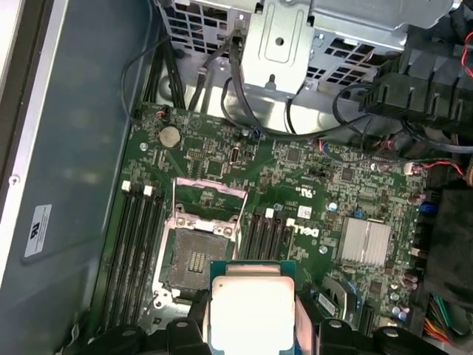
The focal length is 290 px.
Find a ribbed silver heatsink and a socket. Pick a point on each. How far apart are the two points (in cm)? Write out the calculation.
Ribbed silver heatsink: pixel (363, 239), depth ~ 28.4 cm
Socket: pixel (198, 255), depth ~ 28.5 cm
Difference across the image ~ 16.2 cm
Depth difference = 28.5 - 28.4 = 0.1 cm
Straight-line distance = sqrt(difference across the image**2 + depth difference**2) = sqrt(16.2**2 + 0.1**2) = 16.2 cm
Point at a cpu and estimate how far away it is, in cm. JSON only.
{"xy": [251, 311], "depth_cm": 15.0}
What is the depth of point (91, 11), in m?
0.167
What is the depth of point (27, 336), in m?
0.187
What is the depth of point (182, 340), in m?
0.097
